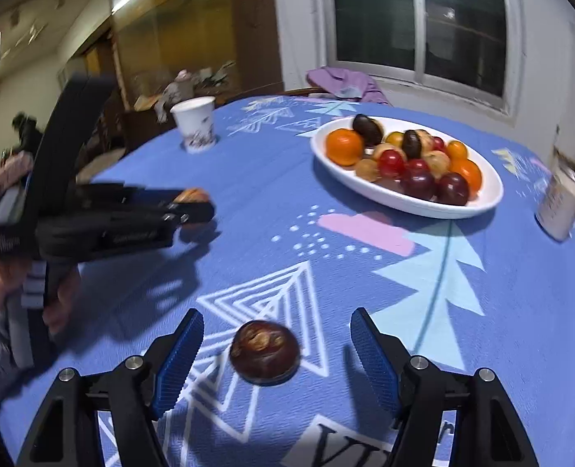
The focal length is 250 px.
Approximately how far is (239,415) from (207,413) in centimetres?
1.9

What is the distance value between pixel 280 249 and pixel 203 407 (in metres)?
0.14

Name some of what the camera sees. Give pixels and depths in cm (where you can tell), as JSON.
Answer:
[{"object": "dark brown mangosteen", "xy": [264, 353], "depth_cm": 12.5}, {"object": "fruit", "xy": [192, 195]}, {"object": "paper cup", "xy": [196, 124], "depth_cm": 36.5}, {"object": "drink can", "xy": [561, 200]}, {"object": "white oval plate", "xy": [400, 202], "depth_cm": 20.9}]

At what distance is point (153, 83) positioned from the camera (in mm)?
1457

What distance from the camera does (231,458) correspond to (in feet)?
0.30

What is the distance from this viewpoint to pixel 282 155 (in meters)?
0.35

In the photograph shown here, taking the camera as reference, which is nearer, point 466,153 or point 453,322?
point 453,322

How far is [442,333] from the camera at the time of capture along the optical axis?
0.14m

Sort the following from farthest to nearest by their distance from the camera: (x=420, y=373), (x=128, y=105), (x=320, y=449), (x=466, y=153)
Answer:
(x=128, y=105), (x=466, y=153), (x=320, y=449), (x=420, y=373)

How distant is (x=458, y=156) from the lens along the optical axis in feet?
0.94

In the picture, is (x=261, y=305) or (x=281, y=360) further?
(x=261, y=305)

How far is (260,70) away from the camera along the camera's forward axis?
1.20m

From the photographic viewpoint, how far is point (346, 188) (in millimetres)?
279

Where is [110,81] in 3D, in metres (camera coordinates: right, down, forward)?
(-0.090, -0.081, 0.090)

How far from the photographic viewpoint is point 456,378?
6.6cm

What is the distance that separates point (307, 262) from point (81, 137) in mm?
180

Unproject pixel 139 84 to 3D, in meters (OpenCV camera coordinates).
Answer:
(-1.126, -1.176, 1.464)

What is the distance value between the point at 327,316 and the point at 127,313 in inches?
6.11
